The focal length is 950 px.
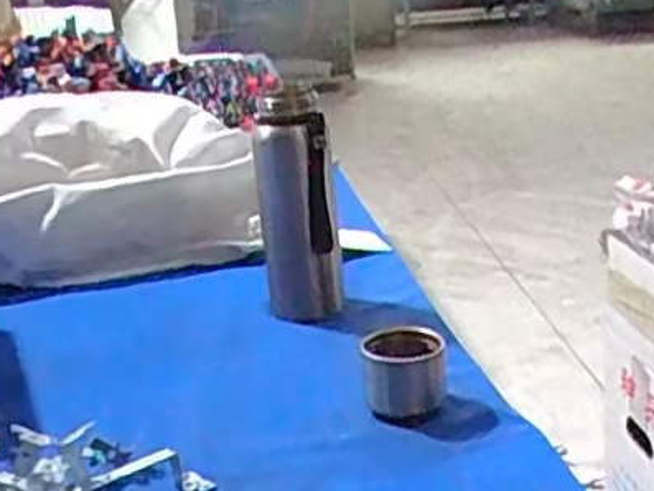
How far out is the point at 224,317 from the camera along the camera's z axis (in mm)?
966

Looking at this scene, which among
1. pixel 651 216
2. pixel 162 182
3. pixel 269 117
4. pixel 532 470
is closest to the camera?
pixel 532 470

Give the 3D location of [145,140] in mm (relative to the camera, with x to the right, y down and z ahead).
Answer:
(-204, -118, 1068)

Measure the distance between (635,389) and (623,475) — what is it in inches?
5.59

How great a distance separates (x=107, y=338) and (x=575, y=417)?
1.377m

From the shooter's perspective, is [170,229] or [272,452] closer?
[272,452]

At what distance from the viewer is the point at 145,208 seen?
40.64 inches

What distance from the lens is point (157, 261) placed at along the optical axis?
40.49 inches

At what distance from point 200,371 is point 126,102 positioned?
339 mm

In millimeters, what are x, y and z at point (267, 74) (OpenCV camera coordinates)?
(-151, -434, 2411)

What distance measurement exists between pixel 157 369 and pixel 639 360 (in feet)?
2.091

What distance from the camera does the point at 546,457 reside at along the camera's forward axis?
629mm

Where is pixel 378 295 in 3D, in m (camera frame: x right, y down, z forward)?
(0.050, 0.050, 0.931)

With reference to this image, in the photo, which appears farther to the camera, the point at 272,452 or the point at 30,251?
the point at 30,251

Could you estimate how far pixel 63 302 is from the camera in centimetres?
95.6

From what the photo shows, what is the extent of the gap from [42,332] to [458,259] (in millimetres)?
2074

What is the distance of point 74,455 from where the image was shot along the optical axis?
0.586 meters

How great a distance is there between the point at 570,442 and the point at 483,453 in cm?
139.1

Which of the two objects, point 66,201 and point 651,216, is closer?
point 66,201

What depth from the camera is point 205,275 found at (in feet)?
3.331

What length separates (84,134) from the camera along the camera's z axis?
1.007 meters

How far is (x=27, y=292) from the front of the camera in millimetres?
970

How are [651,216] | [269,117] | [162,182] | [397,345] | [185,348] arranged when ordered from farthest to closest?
[651,216] → [162,182] → [185,348] → [269,117] → [397,345]
